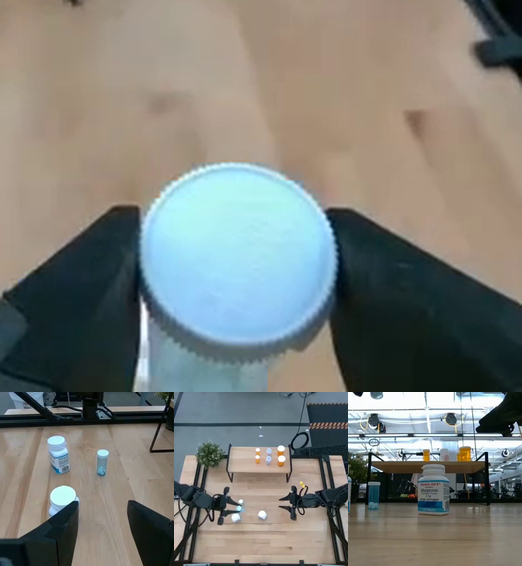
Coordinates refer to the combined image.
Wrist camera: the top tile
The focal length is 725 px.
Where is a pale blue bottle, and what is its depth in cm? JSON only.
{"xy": [226, 284], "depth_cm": 8.9}
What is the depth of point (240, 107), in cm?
50.6
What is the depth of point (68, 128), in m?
0.501
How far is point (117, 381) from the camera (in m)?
0.084
